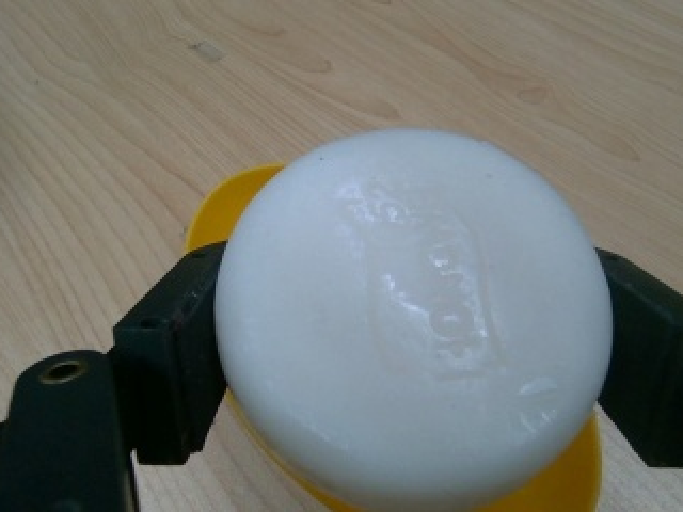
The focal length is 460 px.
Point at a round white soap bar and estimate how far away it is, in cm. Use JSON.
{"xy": [415, 314], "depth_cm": 7.0}
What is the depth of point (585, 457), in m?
0.106
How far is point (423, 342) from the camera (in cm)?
6.9
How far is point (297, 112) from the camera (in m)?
0.232
